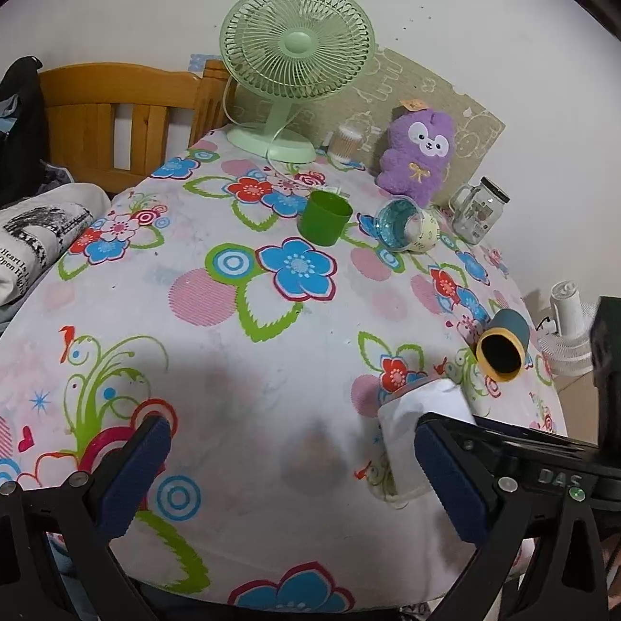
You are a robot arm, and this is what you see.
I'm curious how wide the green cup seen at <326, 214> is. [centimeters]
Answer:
That'd be about 4.8 centimeters.
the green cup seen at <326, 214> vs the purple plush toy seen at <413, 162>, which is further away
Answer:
The farther one is the purple plush toy.
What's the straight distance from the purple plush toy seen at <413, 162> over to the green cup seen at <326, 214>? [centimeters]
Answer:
Somewhere around 32.8 centimeters.
